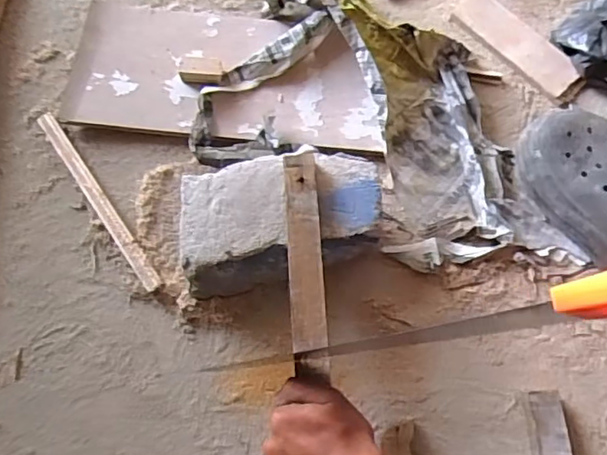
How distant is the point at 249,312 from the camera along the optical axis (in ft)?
1.971

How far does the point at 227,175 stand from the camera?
1.911ft

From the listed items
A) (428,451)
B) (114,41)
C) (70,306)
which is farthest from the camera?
(114,41)

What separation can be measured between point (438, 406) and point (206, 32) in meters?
0.516

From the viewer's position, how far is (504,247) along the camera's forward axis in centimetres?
61.1

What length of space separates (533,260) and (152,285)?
0.407m

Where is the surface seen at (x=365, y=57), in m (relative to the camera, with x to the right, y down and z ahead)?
(0.071, -0.192, 0.646)

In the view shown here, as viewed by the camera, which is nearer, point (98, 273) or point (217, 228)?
point (217, 228)

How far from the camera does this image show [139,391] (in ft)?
1.886

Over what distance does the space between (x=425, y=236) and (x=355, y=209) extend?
110 mm

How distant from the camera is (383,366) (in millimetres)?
582

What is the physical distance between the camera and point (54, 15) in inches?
29.64

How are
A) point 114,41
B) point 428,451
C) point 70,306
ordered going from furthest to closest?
point 114,41
point 70,306
point 428,451

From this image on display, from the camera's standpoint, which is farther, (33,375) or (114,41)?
(114,41)

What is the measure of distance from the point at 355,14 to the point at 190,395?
45.2cm

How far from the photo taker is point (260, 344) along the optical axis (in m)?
0.591

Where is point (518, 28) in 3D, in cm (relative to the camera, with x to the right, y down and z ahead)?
(27.2, -25.2, 72.3)

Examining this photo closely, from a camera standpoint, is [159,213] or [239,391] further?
[159,213]

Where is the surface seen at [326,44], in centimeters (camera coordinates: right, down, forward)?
(2.9, -22.6, 70.1)

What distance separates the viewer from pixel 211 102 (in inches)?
26.39

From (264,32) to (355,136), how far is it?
0.602 ft

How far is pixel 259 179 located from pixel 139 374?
233 millimetres

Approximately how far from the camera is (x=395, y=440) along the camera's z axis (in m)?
0.537
